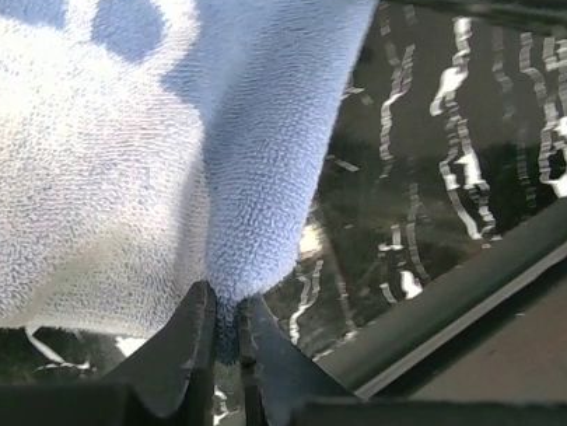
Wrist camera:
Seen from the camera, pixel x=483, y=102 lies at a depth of 24 centimeters.
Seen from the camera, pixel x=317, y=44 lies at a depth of 17 centimeters.
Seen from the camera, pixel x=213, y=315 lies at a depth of 12 centimeters.
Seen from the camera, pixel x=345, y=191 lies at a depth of 21 centimeters.
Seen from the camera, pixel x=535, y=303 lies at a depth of 28 centimeters.
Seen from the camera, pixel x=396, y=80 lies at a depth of 21 centimeters.
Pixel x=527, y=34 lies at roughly 25 centimeters from the camera.
